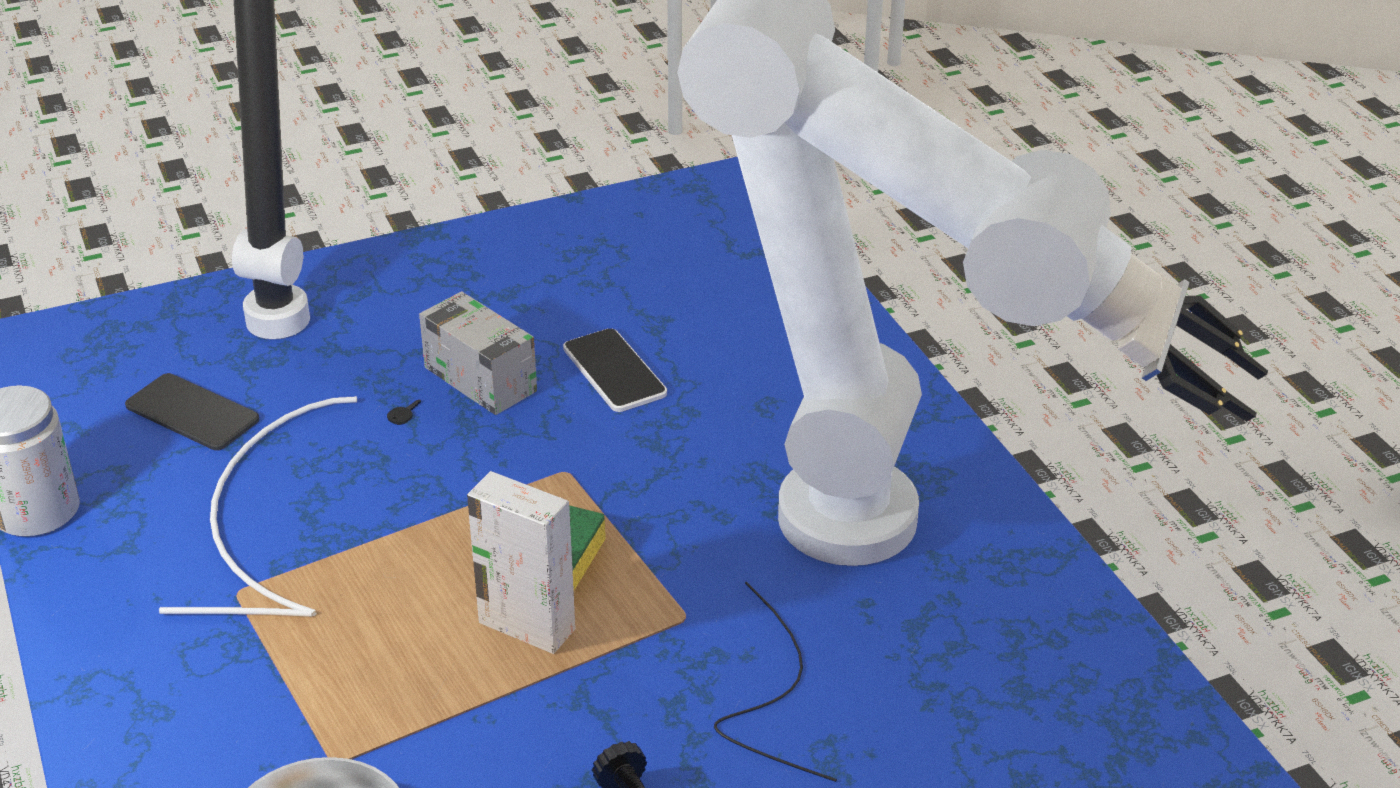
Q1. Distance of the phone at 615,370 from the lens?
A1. The range from the camera to the phone at 615,370 is 7.2 ft.

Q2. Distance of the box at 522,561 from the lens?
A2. The range from the camera to the box at 522,561 is 5.9 ft.

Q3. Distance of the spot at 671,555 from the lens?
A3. The range from the camera to the spot at 671,555 is 6.4 ft.

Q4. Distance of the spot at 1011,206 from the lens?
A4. The range from the camera to the spot at 1011,206 is 5.4 ft.

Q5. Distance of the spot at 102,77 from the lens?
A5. The range from the camera to the spot at 102,77 is 13.1 ft.

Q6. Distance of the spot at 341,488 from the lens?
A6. The range from the camera to the spot at 341,488 is 6.7 ft.

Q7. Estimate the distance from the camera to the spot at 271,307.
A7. In this image, the depth of the spot at 271,307 is roughly 7.3 ft.

